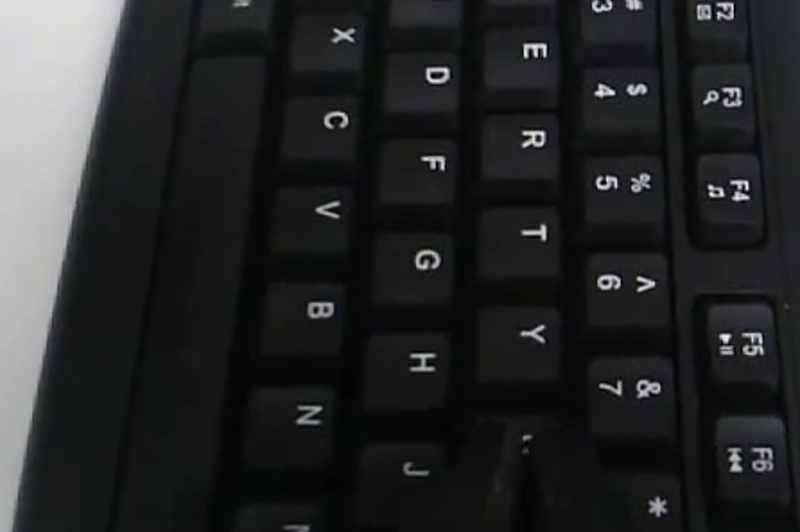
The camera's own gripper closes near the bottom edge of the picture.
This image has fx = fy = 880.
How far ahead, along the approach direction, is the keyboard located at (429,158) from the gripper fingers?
6.3 centimetres

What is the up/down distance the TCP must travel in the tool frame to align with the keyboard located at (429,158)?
Up by 3.7 centimetres

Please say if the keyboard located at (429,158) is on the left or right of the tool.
Left

